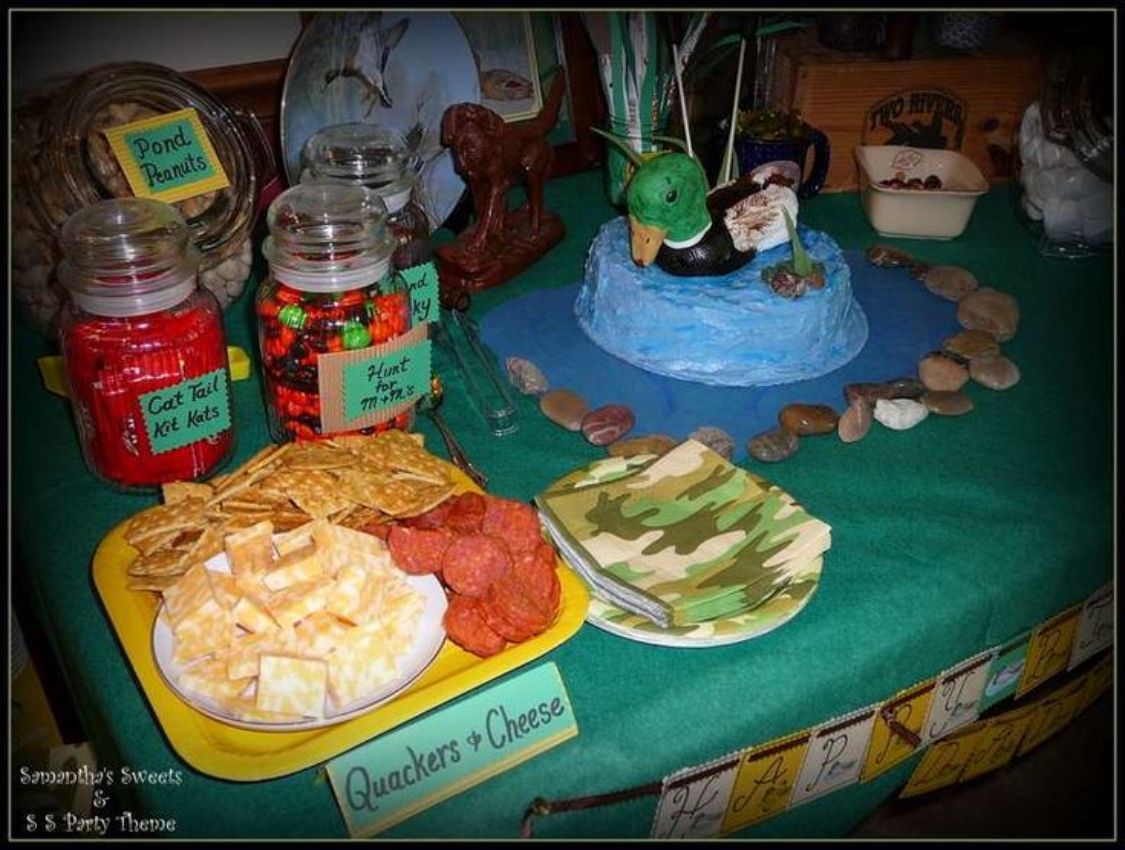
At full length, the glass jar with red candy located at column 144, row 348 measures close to 22.0 centimetres.
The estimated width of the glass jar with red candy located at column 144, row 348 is 12.3 centimetres.
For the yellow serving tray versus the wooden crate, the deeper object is the wooden crate.
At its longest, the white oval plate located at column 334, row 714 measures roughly 19.3 centimetres.
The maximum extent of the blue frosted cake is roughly 28.1 centimetres.
